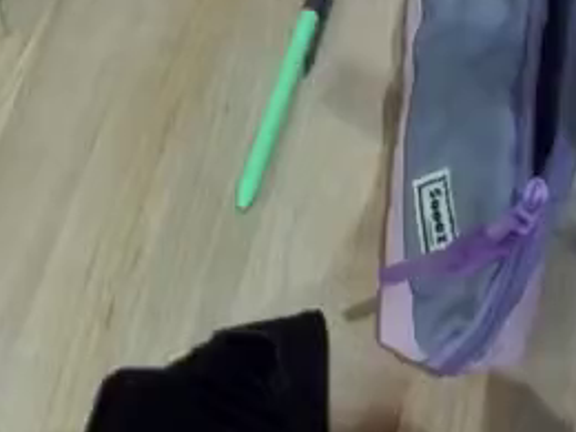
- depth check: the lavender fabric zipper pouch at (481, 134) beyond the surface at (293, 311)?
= No
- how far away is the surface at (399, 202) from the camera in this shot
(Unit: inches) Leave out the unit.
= 14.1
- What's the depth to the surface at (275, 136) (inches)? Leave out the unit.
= 16.2
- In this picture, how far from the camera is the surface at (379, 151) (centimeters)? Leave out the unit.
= 41.3
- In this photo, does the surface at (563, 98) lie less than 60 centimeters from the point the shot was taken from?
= Yes
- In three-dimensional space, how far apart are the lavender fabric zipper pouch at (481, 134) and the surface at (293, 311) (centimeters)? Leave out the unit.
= 12.4
